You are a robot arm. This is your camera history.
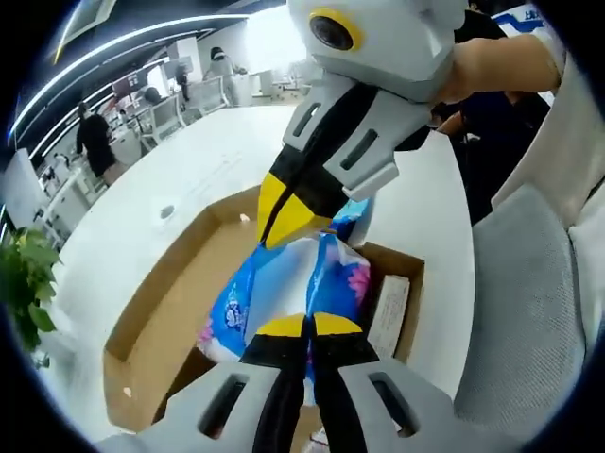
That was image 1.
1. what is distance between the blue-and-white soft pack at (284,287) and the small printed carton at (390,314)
10.0 centimetres.
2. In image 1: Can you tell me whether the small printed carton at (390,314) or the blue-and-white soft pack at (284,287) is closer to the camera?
The blue-and-white soft pack.
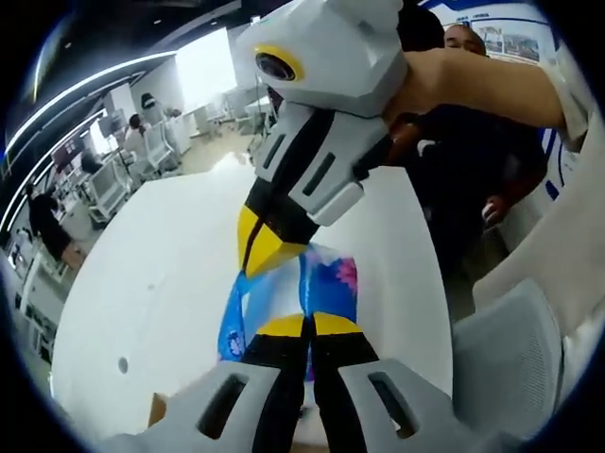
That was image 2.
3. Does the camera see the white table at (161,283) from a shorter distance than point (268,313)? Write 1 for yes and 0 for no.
0
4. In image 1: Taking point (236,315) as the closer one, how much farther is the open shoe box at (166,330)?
6.5 centimetres.
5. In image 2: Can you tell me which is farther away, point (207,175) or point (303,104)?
Point (207,175).
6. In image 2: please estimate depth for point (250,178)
60.0 centimetres.
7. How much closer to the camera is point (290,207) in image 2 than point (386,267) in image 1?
7.1 centimetres.
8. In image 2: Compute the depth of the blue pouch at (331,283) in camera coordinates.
13.1 centimetres.
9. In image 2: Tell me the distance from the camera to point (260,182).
13.1 centimetres.
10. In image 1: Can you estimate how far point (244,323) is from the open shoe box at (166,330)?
17.5 centimetres.
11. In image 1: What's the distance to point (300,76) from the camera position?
354.9 centimetres.
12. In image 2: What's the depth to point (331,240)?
39.5 centimetres.
